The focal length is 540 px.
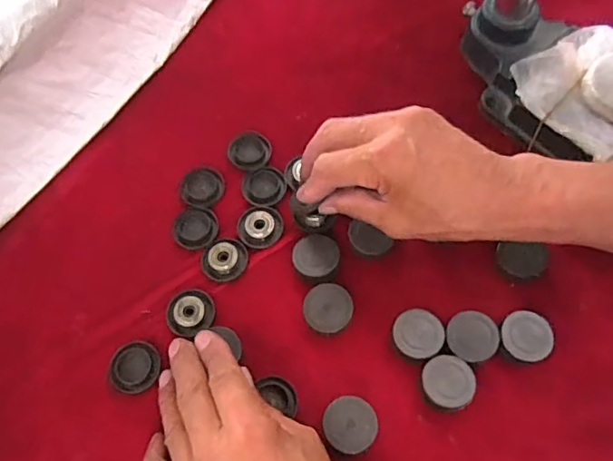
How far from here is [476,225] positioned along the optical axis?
0.32 metres

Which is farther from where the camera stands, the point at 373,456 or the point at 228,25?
the point at 228,25

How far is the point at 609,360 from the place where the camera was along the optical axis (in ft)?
1.13

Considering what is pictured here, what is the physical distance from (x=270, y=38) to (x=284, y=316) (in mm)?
247

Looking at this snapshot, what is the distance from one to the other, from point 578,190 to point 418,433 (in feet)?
0.57

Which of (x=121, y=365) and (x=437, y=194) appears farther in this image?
(x=121, y=365)

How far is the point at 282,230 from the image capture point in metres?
0.40

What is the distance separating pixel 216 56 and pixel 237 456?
327 millimetres

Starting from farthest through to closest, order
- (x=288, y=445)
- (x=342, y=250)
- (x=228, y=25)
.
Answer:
1. (x=228, y=25)
2. (x=342, y=250)
3. (x=288, y=445)

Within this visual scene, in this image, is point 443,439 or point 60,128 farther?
point 60,128

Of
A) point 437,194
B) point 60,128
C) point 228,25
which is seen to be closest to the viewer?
point 437,194

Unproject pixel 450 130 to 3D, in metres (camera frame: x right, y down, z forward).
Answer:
(0.088, -0.061, 0.328)

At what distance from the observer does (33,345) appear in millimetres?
366

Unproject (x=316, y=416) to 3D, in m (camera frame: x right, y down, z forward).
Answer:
(0.007, 0.117, 0.337)

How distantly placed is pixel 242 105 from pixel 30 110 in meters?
0.17

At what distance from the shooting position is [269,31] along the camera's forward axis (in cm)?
46.9

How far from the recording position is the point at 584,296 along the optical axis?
0.36 m

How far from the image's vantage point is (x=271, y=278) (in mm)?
382

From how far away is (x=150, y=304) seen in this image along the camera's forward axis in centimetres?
37.7

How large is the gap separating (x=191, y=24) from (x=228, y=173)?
0.491 feet

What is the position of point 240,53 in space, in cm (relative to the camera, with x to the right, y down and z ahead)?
(-5.6, -15.2, 46.0)

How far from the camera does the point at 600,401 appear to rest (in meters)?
0.34

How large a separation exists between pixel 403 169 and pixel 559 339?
16.1 centimetres
